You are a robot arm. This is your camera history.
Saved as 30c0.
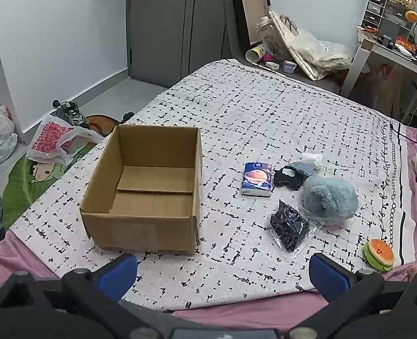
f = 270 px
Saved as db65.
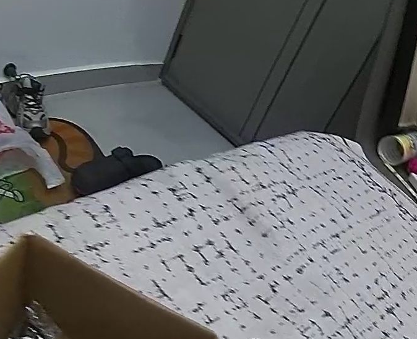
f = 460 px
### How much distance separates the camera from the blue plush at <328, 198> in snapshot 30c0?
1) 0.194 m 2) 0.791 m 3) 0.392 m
3) 0.392 m

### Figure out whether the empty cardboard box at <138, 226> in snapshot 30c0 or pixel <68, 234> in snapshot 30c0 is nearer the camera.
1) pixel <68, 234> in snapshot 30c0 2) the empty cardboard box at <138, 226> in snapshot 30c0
2) the empty cardboard box at <138, 226> in snapshot 30c0

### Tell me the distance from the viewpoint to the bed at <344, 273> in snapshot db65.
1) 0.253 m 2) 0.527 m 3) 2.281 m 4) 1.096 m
2) 0.527 m

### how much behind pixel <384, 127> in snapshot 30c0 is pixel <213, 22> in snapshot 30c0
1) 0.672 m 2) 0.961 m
1) 0.672 m

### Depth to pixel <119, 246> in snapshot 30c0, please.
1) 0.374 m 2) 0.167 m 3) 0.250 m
1) 0.374 m

